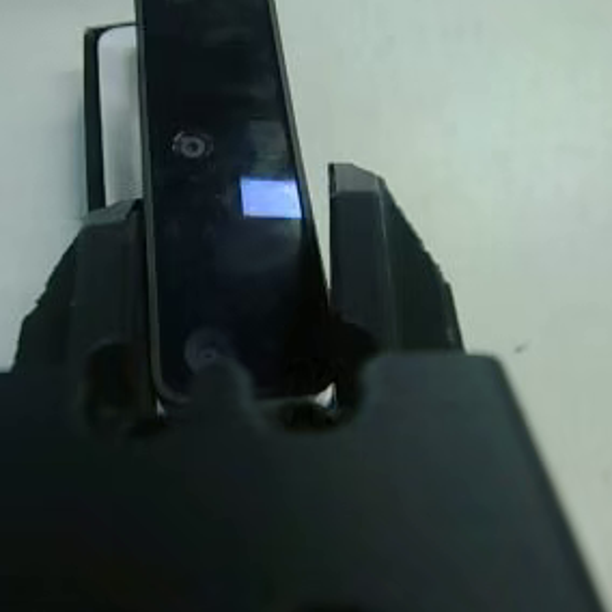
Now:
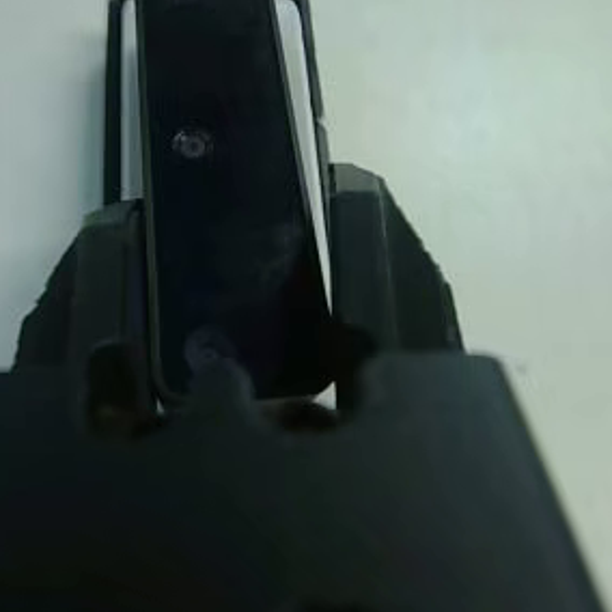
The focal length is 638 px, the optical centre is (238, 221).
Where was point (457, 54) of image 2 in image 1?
[422, 57]
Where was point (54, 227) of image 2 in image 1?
[47, 255]
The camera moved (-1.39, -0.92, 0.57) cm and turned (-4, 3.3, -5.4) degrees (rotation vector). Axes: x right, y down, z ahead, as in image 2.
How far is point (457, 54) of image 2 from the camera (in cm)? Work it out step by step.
Same point in image 1: (422, 57)
Lens distortion: small
Corrected for the turn = (422, 57) rotated by (4, -3.3, 5.4) degrees = (403, 28)
Disparity in x = 403 - 457 = -54 px
Pixels from centre = 403 - 238 = 165 px
Depth = (focal length * move right - pixels from centre * move ahead) / disparity = (638 * (-1.39) - 165 * 0.57) / (-54) = (-886.82 - 94.05) / (-54) = -980.87 / (-54) = 18.2 cm
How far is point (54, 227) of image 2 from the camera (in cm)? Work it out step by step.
Same point in image 1: (47, 255)
Lens distortion: small
Corrected for the turn = (47, 255) rotated by (4, -3.3, 5.4) degrees = (6, 190)
Disparity in x = 6 - 54 = -48 px
Pixels from centre = 6 - 238 = -232 px
Depth = (focal length * move right - pixels from centre * move ahead) / disparity = (638 * (-1.39) - (-232) * 0.57) / (-48) = (-886.82 - (-132.24)) / (-48) = -754.58 / (-48) = 15.7 cm
